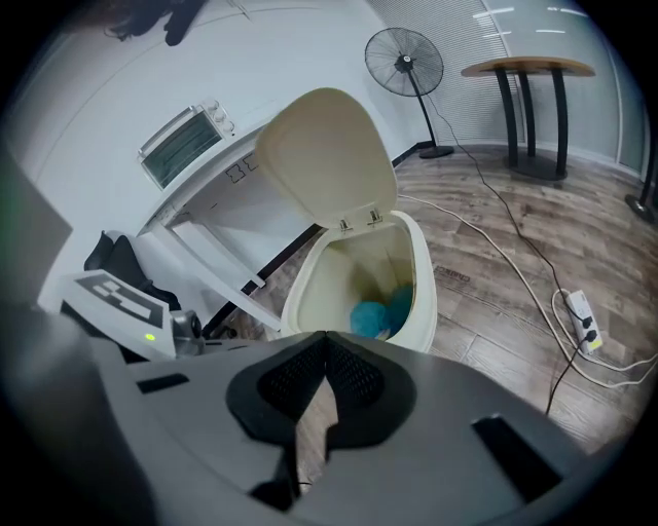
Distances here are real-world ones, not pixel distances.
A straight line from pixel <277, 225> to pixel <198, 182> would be 73 cm long.
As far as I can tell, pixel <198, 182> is 39 cm from the camera.
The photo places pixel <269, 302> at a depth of 97 cm.
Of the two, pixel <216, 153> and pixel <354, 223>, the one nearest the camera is pixel <354, 223>.
